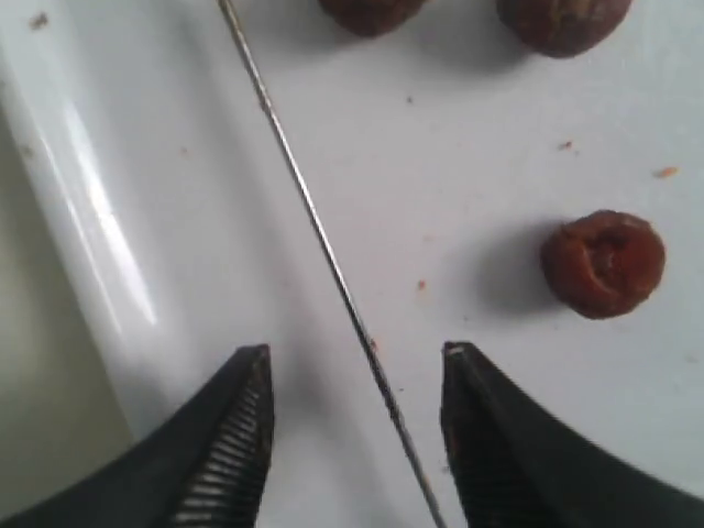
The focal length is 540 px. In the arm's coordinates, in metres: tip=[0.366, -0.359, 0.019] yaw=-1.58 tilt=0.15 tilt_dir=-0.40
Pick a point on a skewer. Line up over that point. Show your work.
Skewer: at (382, 384)
Going straight down, the gripper lands at: (350, 333)
Gap right in the image ≈ 0.008 m
Gap up in the image ≈ -0.014 m
Image right, in the arm's axes = (cos(yaw), sin(yaw)) = (cos(-1.58), sin(-1.58)) = (-0.009, -1.000)
Image up, in the arm's axes = (-sin(yaw), cos(yaw)) = (1.000, -0.009)
Move = gap right · image right + gap up · image up = 0.008 · (-0.009, -1.000) + (-0.014) · (1.000, -0.009) = (-0.014, -0.008) m
Target = tip + move = (0.366, -0.359) + (-0.014, -0.008) = (0.352, -0.367) m
Length of the move = √((-0.014)² + (-0.008)²) = 0.016 m
Lined up before moving (within 0.02 m)? 0.016 < 0.02, so yes
